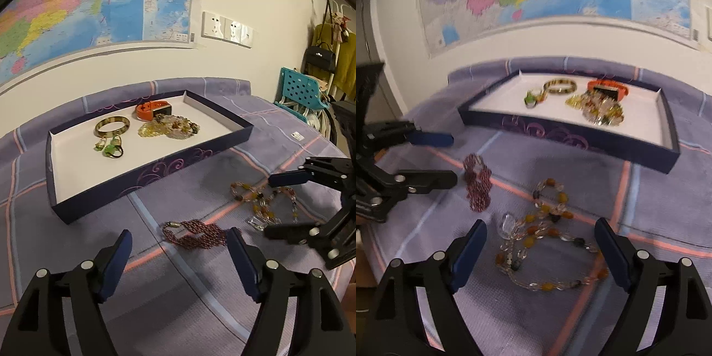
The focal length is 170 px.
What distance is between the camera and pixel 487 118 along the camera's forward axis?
0.21 meters

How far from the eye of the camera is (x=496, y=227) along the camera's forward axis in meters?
0.13

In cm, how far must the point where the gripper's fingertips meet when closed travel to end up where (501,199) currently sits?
4.4

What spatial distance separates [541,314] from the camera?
3.33 inches

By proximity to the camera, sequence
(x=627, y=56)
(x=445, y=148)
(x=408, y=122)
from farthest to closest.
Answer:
(x=627, y=56)
(x=445, y=148)
(x=408, y=122)

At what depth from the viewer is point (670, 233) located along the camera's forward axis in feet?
0.33

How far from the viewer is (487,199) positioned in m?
0.15

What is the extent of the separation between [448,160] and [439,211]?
78 millimetres

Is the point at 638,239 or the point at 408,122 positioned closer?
the point at 638,239

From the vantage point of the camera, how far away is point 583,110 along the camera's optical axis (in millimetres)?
204

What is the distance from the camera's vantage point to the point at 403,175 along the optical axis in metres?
0.10

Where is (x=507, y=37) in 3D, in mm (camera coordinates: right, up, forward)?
(-79, 393, 349)

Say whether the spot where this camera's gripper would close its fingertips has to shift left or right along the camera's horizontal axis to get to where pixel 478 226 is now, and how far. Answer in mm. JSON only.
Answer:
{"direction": "left", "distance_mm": 41}

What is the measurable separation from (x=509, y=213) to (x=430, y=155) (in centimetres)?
16.5

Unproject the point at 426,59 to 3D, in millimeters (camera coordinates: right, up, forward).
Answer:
(-535, 575, 542)

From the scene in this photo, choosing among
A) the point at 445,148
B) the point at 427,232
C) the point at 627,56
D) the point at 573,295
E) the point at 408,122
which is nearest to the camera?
the point at 573,295

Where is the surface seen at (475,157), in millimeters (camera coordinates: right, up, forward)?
(-71, 25, 194)

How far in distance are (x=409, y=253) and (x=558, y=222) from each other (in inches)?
5.85

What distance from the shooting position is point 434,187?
0.12 meters

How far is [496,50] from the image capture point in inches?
15.52

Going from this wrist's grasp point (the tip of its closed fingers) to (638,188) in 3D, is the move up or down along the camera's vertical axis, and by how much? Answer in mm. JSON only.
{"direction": "up", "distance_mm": 25}

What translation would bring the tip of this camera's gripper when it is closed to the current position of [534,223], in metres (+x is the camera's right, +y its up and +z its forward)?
(-0.006, -0.001, 0.001)

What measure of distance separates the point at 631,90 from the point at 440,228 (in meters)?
0.35

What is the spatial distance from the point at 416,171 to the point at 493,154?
97 mm

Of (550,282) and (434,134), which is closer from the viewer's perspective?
(550,282)

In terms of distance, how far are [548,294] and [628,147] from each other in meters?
0.14

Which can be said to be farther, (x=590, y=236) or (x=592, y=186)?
(x=592, y=186)
